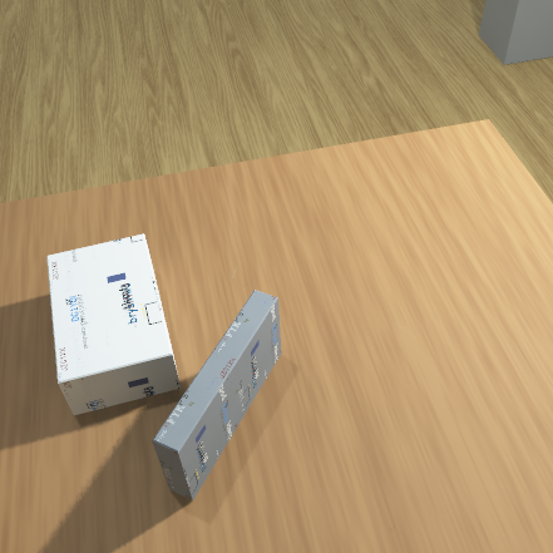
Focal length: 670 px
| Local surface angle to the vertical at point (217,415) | 0 degrees |
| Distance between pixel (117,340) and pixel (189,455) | 9.3 centimetres |
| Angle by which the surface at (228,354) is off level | 0 degrees |
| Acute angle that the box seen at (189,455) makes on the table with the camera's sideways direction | 64 degrees |
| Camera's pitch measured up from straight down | 43 degrees |
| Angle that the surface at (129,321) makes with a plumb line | 90 degrees |
